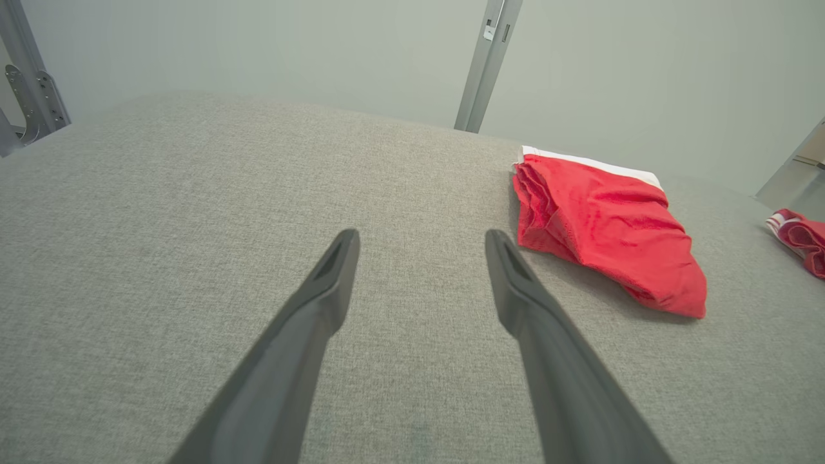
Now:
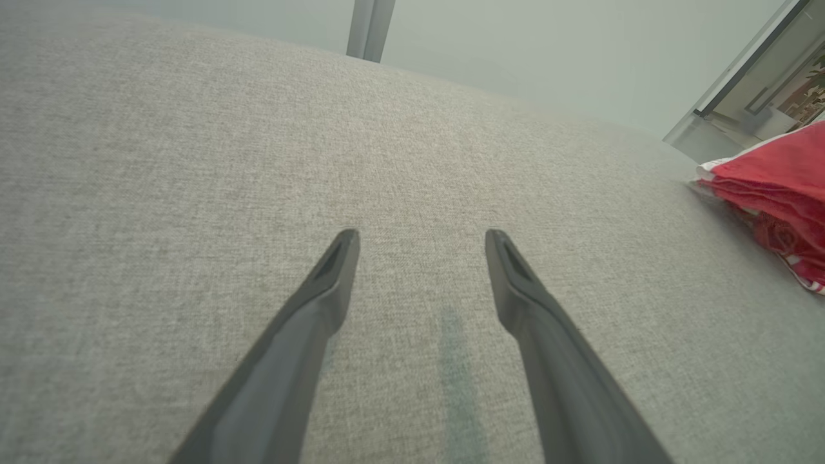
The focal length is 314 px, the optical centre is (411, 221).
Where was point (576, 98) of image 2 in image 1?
[657, 155]
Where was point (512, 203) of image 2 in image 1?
hidden
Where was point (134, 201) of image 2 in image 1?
[403, 201]
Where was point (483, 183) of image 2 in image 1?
hidden
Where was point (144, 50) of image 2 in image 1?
[375, 135]
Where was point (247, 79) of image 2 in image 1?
[426, 149]
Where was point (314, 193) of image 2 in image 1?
[472, 204]
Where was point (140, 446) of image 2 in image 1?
[431, 275]
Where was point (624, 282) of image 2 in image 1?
hidden
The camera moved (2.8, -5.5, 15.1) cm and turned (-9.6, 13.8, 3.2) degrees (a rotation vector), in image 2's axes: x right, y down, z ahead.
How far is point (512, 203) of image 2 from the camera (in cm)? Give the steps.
Same point in image 1: hidden, so can't triangulate
Estimated depth ≈ 19.0 cm
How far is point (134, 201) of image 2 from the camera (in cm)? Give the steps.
Same point in image 1: (403, 201)
Lens distortion: too large to triangulate
Estimated depth ≈ 11.4 cm
